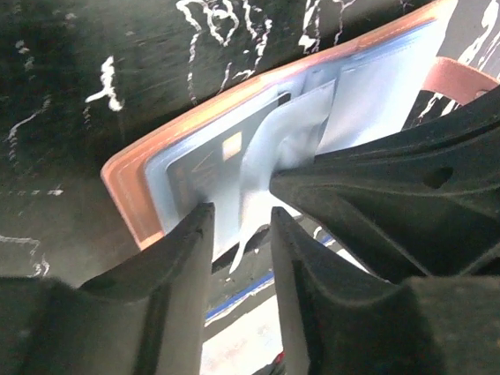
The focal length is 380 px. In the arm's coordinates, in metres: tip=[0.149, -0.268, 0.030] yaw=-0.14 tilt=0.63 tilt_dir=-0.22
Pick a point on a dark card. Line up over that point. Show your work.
Dark card: pixel (209, 168)
Where the gripper would land: (224, 194)
Gap right in the picture ≈ -0.005 m
Gap up in the picture ≈ 0.021 m
Picture right, in the arm's axes = (cos(yaw), sin(yaw)) = (cos(-0.14), sin(-0.14)) = (0.990, -0.140)
Picture up, in the arm's axes = (-sin(yaw), cos(yaw)) = (0.140, 0.990)
Move = gap right · picture right + gap up · picture up = -0.005 · (0.990, -0.140) + 0.021 · (0.140, 0.990) = (-0.002, 0.021) m
New position = tip + move = (0.149, -0.268) + (-0.002, 0.021) = (0.147, -0.247) m
Length of the move = √((-0.002)² + 0.021²) = 0.021 m
Lined up already (within 0.02 m)? 0.021 ≥ 0.02, so no
